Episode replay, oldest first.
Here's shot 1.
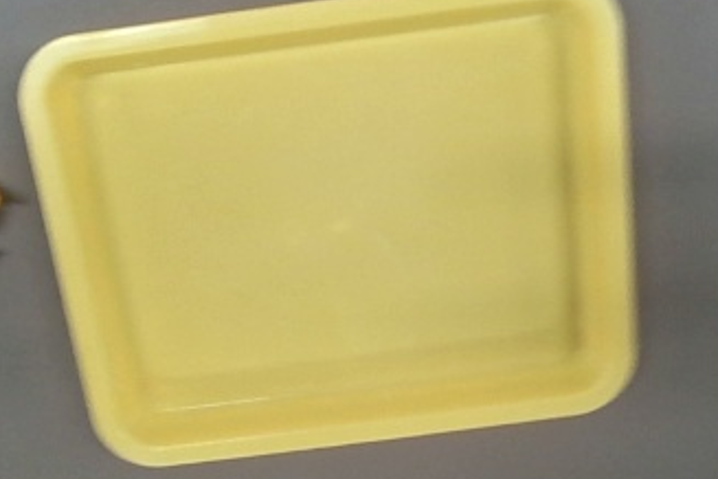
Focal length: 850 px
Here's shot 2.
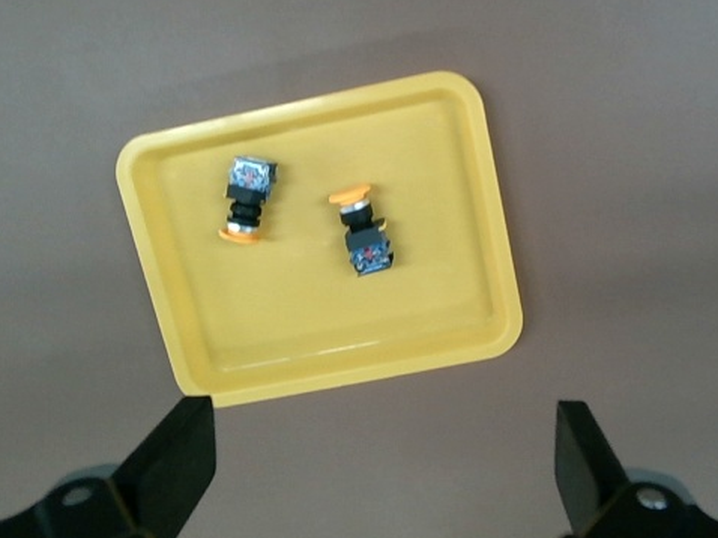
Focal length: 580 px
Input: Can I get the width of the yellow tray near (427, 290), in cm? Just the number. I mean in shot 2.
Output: 33.1
